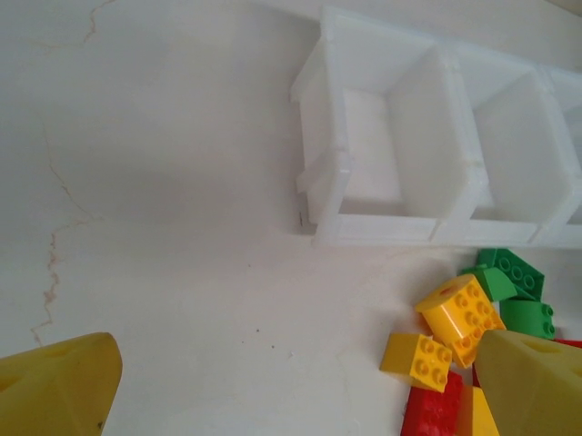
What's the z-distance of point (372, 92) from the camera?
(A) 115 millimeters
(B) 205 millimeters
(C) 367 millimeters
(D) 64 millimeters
(C)
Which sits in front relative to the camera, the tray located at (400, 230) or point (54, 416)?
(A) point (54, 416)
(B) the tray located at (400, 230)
(A)
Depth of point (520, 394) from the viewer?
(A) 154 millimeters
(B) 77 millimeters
(B)
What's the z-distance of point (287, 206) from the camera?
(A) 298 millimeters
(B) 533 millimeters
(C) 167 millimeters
(A)
